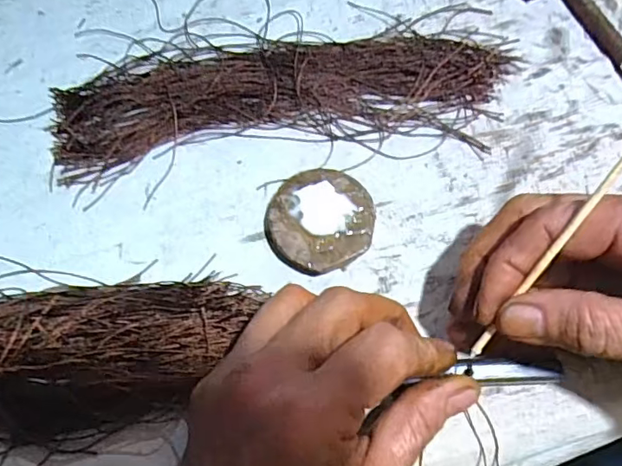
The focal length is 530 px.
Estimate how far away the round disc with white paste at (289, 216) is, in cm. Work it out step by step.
Endpoints: (263, 221), (375, 221)
Physical size ≈ 5.2 cm
Size in pixels = 375 - 263 = 112 px
Distance from the camera = focal length * physical size / size in pixels = 530 * 5.2 / 112 = 24.6 cm
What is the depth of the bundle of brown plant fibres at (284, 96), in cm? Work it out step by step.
Endpoints: (52, 108), (516, 64)
Physical size ≈ 23.7 cm
Size in pixels = sqrt((516 - 52)^2 + (108 - 64)^2) = 466 px
Distance from the camera = focal length * physical size / size in pixels = 530 * 23.7 / 466 = 27.0 cm
